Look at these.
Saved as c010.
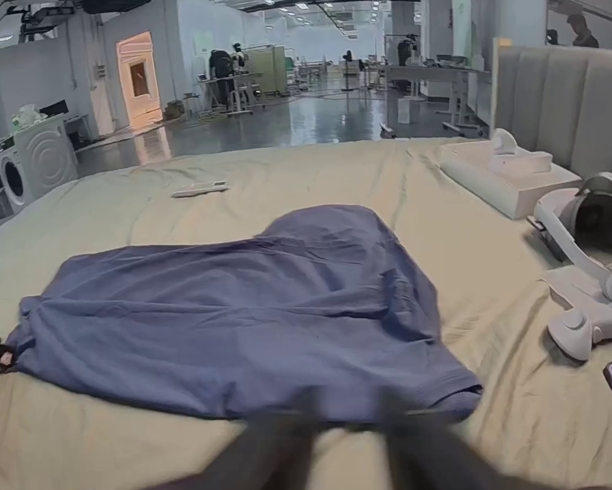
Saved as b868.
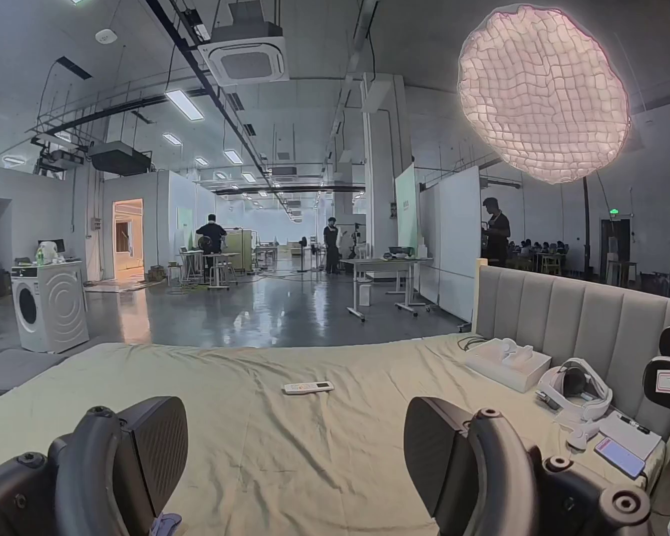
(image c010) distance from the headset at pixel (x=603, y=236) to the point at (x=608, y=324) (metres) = 0.265
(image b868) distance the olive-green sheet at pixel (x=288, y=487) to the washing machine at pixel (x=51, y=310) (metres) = 2.653
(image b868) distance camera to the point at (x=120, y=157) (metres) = 5.169
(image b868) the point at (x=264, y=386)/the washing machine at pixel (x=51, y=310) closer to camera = point at (x=264, y=386)
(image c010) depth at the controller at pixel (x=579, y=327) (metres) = 0.245
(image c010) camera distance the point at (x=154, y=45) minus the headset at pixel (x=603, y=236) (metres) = 5.478
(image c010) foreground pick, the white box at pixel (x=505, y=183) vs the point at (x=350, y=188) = white box at pixel (x=505, y=183)
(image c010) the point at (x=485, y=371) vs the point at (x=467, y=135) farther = point at (x=467, y=135)
